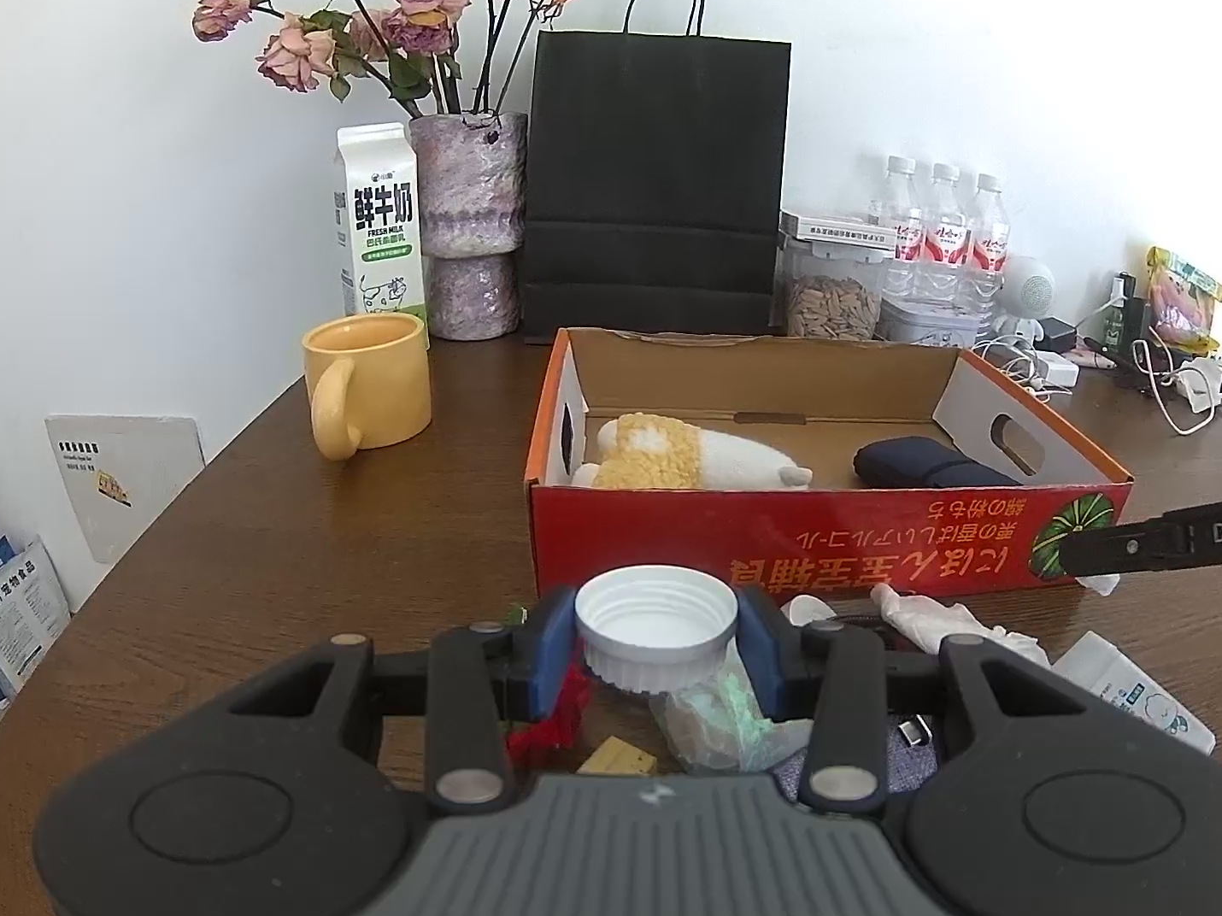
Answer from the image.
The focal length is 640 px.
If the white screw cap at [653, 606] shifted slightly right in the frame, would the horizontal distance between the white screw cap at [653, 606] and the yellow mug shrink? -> no
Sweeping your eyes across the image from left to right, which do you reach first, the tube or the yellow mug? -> the yellow mug
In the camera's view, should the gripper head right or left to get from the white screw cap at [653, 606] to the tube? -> right
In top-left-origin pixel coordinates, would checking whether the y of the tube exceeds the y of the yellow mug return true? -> yes
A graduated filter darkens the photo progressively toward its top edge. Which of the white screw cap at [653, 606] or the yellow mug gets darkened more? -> the yellow mug
